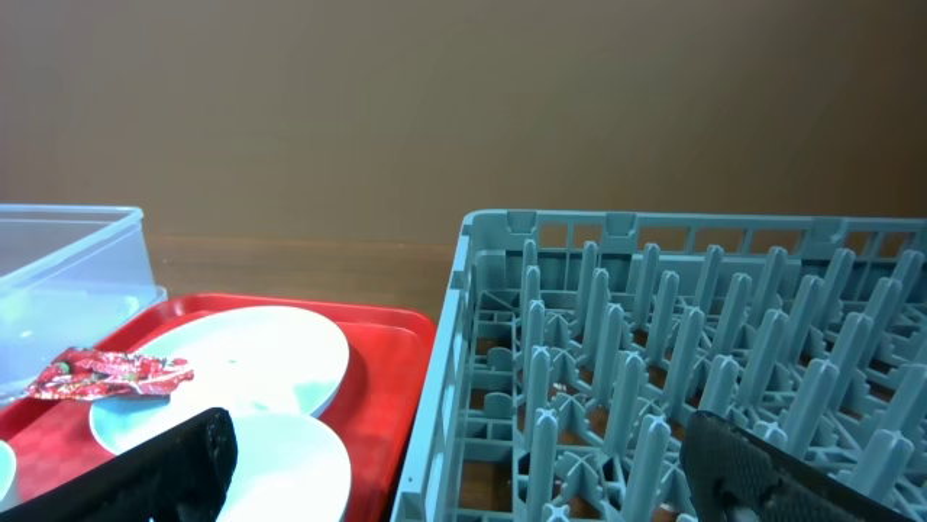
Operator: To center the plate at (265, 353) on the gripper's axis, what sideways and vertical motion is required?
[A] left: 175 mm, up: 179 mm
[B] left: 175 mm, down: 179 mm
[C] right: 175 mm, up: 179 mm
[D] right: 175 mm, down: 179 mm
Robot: B
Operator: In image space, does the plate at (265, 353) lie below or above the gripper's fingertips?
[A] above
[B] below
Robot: A
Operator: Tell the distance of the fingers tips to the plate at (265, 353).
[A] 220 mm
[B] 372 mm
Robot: B
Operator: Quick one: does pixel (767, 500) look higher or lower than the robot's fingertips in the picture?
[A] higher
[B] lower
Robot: B
